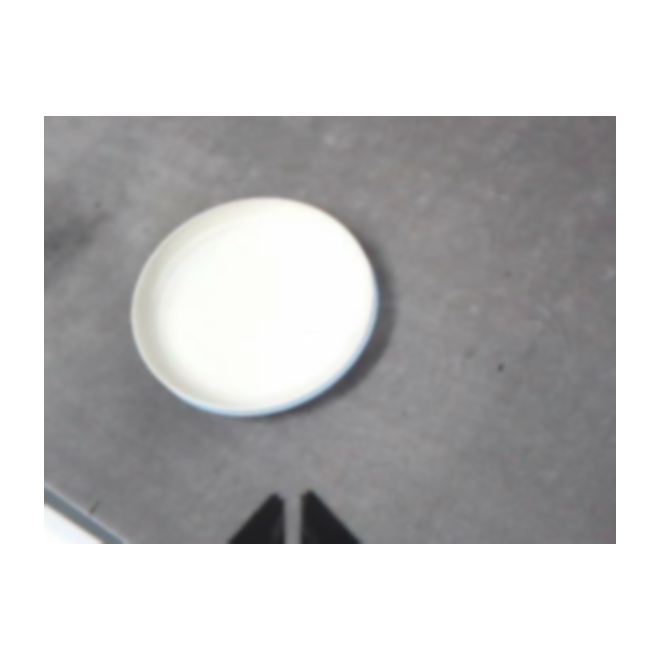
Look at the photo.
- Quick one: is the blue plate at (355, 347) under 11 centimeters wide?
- No
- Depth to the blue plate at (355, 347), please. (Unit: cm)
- Approximately 46.3 centimeters.
